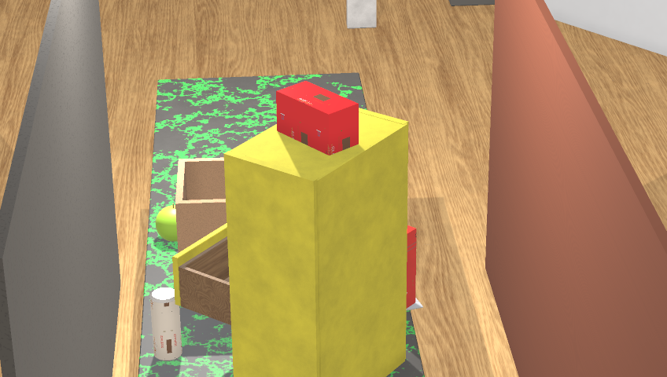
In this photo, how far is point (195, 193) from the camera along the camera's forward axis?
337.6cm

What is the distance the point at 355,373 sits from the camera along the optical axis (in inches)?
115.32

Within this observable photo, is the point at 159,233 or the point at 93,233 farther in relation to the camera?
the point at 93,233

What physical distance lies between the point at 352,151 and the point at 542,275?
1124mm

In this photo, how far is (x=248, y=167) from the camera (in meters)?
2.734

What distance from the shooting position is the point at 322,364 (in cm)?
282.6

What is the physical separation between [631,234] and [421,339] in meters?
1.479

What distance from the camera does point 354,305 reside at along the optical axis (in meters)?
2.865

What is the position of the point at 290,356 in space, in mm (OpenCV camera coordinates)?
(-74, 292, 2847)

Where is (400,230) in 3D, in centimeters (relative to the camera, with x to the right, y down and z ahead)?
(12.0, 7.5, 293.4)

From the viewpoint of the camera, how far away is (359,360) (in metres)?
2.932

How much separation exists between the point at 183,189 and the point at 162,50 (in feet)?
9.650

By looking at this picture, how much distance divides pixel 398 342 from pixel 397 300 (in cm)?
9.3

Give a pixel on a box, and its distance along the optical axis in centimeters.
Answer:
(317, 118), 273.6 centimeters

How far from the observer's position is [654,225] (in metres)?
2.742

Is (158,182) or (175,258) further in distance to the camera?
(158,182)

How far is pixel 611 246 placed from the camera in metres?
3.043

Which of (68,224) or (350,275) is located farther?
(68,224)
